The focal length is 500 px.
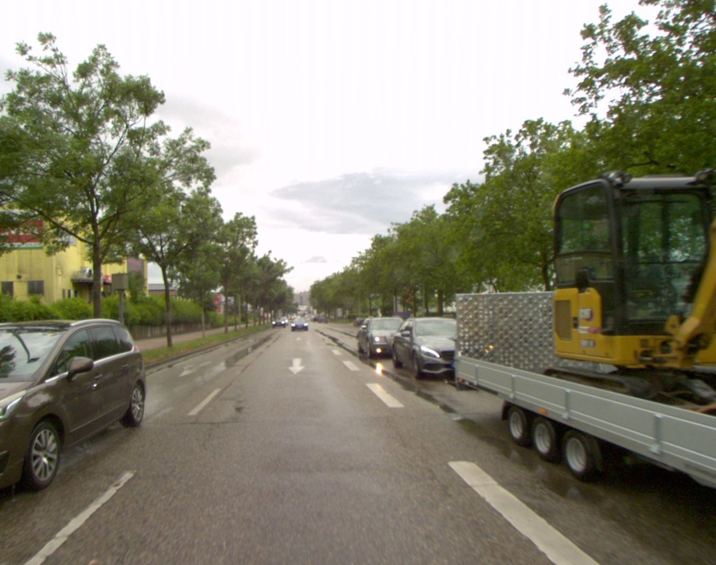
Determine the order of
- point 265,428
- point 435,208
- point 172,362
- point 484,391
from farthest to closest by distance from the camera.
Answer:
1. point 435,208
2. point 172,362
3. point 265,428
4. point 484,391

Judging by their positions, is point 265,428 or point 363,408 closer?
point 265,428

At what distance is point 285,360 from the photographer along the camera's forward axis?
718 inches

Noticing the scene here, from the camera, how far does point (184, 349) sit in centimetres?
2256

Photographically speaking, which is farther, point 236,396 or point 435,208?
point 435,208

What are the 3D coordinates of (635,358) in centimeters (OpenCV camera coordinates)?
(246, 72, 489)

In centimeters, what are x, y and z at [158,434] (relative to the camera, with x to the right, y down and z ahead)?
(-298, 224, 690)

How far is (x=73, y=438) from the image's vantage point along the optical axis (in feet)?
15.7

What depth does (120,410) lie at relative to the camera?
612 centimetres

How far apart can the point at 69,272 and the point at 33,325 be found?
27798 mm

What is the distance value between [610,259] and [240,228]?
3473 centimetres

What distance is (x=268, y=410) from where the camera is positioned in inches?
344

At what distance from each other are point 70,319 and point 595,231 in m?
24.3

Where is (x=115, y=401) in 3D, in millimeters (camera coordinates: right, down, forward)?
(-3162, 1532, 5993)

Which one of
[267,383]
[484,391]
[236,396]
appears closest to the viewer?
[484,391]

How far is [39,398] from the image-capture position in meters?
4.39

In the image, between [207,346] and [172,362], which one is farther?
[207,346]

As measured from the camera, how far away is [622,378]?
484 centimetres

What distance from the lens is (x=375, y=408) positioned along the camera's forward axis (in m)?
8.77

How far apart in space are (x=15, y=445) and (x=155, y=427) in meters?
3.79

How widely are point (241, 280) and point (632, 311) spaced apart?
45126 millimetres

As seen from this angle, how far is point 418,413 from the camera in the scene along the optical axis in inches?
329

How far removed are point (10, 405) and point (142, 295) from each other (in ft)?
125
